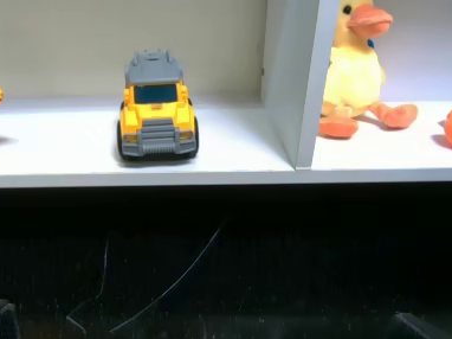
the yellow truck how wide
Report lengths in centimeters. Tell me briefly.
Best guess: 5.2 centimeters.
